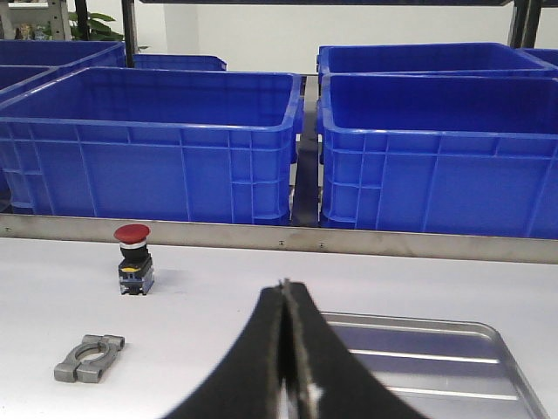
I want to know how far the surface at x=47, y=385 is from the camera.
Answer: 14.5 in.
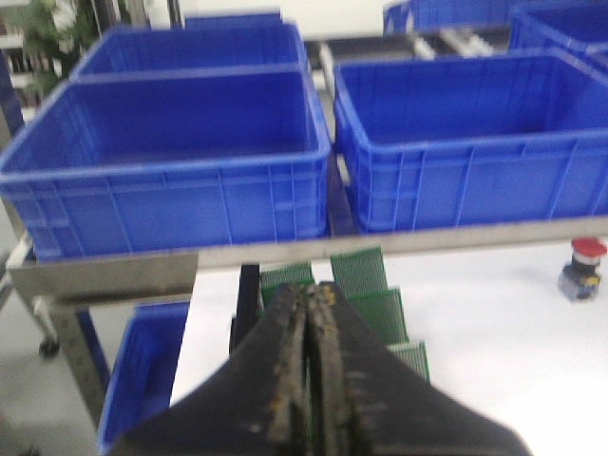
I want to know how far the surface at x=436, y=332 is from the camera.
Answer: 21.7 in.
